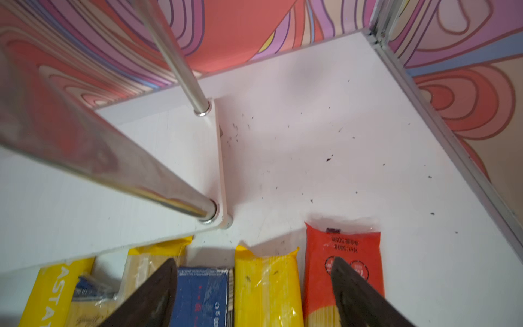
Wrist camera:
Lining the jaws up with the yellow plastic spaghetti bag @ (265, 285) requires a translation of 19 mm to the right and 128 mm down.
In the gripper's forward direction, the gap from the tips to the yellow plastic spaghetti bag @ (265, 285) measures 69 mm.
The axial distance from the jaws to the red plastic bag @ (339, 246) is 88 mm.
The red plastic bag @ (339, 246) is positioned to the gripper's right.
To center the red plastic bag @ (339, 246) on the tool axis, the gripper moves 106 mm to the right and 91 mm down.
